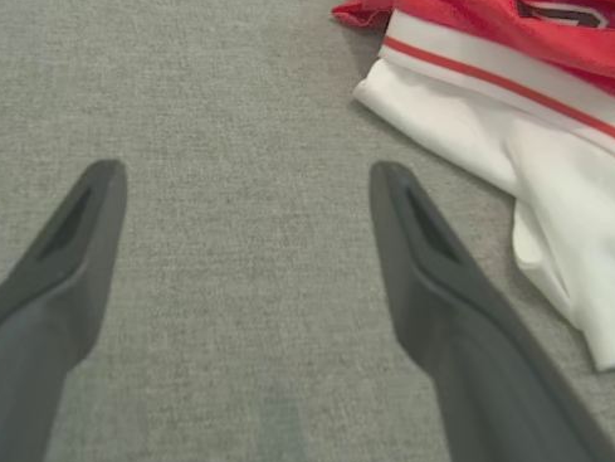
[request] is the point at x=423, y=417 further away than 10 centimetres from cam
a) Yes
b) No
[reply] a
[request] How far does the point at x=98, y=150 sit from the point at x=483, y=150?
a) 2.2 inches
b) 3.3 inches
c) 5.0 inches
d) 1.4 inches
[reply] c
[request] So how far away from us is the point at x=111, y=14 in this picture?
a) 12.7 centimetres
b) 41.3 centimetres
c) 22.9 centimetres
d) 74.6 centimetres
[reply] c
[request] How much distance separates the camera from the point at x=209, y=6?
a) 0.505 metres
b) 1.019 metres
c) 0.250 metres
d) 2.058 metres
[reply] c
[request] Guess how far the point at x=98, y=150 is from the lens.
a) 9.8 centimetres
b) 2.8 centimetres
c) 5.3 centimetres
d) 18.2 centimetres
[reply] d
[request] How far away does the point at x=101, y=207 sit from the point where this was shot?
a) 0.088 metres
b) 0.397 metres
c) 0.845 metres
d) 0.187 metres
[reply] a
